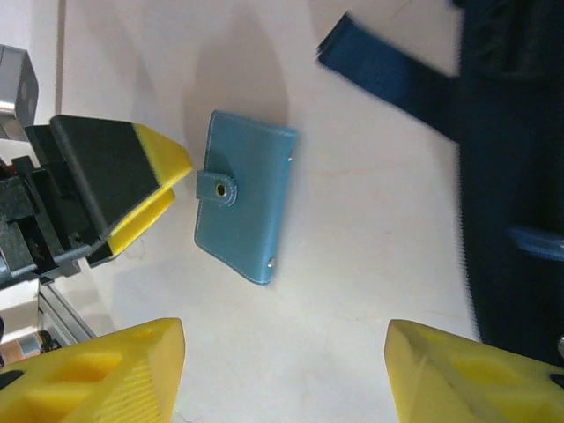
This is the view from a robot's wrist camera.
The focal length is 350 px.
In this picture, how far from the camera is pixel <136, 257>?
It's 0.356 meters away.
In this picture, how far from the camera is pixel <169, 339>?
It's 0.084 meters away.
In this picture, how far from the camera is pixel <444, 377>?
It's 0.063 meters away.
In this picture, how far from the camera is pixel <65, 249>?
It's 0.152 meters away.
In this picture, how far from the camera is pixel <497, 287>?
It's 0.129 meters away.
